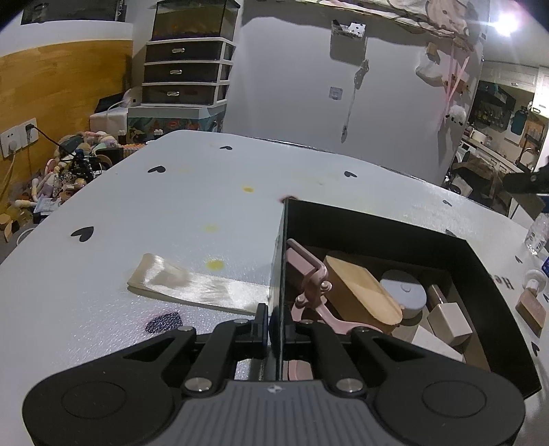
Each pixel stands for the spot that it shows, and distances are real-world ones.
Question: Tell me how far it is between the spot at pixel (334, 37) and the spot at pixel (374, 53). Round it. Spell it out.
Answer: Eighteen centimetres

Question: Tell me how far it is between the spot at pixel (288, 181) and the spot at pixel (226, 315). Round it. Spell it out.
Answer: Twenty-seven centimetres

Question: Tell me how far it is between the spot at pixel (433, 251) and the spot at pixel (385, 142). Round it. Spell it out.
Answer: One hundred centimetres

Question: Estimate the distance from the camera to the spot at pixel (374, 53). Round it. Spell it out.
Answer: Seventy-seven centimetres

